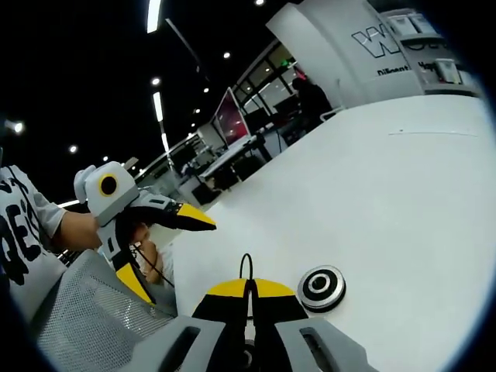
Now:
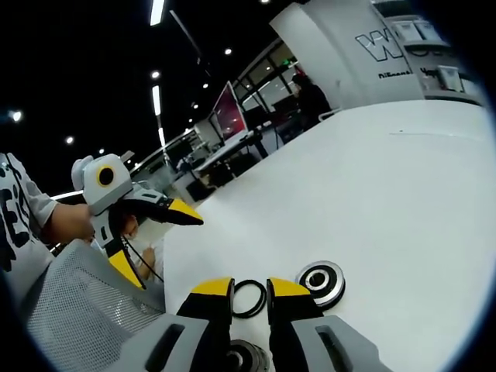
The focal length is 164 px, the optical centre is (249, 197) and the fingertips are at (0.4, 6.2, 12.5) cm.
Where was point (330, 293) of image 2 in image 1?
[330, 295]
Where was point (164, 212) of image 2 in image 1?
[174, 218]
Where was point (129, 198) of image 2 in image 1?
[136, 205]
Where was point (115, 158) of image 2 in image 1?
[117, 166]
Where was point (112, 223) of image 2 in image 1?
[119, 233]
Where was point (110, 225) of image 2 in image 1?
[117, 235]
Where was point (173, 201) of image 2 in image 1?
[182, 206]
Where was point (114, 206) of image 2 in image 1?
[120, 215]
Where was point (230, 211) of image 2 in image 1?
[237, 215]
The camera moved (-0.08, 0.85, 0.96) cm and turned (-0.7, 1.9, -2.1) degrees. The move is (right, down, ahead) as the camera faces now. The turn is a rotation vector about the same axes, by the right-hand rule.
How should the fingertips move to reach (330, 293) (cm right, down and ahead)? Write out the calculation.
Same point in image 1: (330, 295)
Lens distortion: too large to triangulate
Depth by eye ≈ 9.4 cm
Right of the camera ≈ 5.8 cm
Down from the camera ≈ 6.9 cm
From the fingertips = (right, down, depth) - fingertips = (5.8, 6.9, 9.4) - (0.4, 6.2, 12.5) = (5.4, 0.7, -3.1) cm
Between the fingers? no
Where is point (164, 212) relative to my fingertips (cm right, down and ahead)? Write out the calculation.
Same point in image 1: (174, 218)
Lens distortion: small
Corrected for the turn = (174, 218) rotated by (0.7, -1.9, 2.1) degrees = (167, 213)
Disparity in x = 167 - 164 = 3 px, too small to triangulate
Depth by eye ≈ 19.0 cm
Right of the camera ≈ -10.9 cm
Down from the camera ≈ 1.9 cm
From the fingertips = (right, down, depth) - fingertips = (-10.9, 1.9, 19.0) - (0.4, 6.2, 12.5) = (-11.3, -4.3, 6.5) cm
Between the fingers? no
